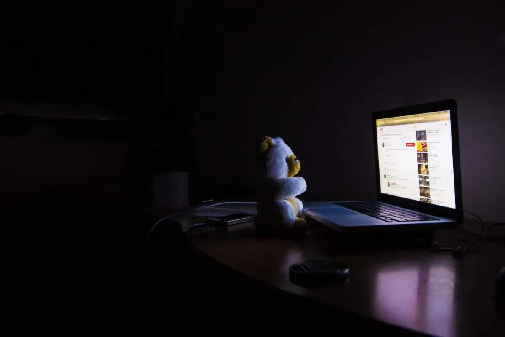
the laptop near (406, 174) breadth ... 29 cm
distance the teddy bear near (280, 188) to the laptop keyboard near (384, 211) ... 21 cm
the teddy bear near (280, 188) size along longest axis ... 17 cm
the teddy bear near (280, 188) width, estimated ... 9 cm
